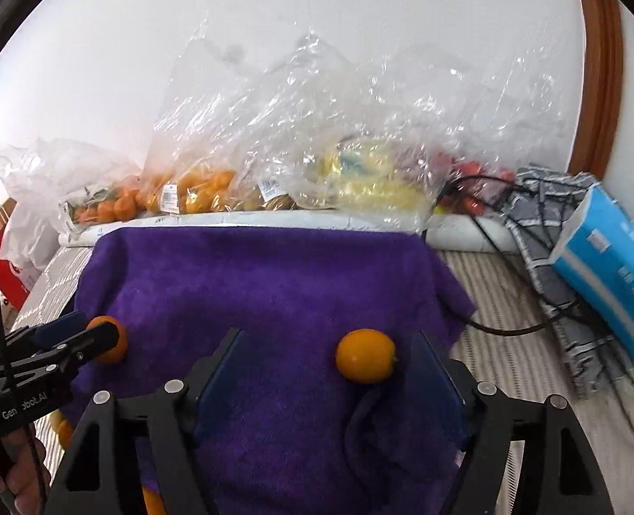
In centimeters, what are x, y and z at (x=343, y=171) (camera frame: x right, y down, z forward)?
(2.4, -8.1, 24.6)

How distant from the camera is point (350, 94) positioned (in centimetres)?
25.1

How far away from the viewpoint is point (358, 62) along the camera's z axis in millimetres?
274

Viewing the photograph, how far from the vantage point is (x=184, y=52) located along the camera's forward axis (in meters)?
0.218

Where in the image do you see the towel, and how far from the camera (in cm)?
[260,293], 21.6 cm

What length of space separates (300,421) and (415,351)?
85 millimetres

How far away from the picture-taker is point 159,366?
17.3 centimetres

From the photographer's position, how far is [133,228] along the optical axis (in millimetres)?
261

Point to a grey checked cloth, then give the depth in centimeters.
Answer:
[545, 235], 18.3 centimeters

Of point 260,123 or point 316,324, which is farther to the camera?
point 260,123

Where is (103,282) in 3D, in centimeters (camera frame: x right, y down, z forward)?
(-23.2, 2.6, 22.6)

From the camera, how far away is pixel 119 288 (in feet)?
0.783

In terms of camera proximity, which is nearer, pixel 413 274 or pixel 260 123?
pixel 413 274

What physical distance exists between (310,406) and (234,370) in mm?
77

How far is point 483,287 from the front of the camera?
19.8cm

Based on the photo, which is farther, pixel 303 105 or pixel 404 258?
pixel 303 105

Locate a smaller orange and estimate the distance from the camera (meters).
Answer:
(366, 362), 0.138 meters

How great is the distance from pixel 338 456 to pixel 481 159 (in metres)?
0.299

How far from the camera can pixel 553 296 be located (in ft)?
0.509

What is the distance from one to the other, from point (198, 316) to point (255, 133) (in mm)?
218

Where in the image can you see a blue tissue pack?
(620, 271)
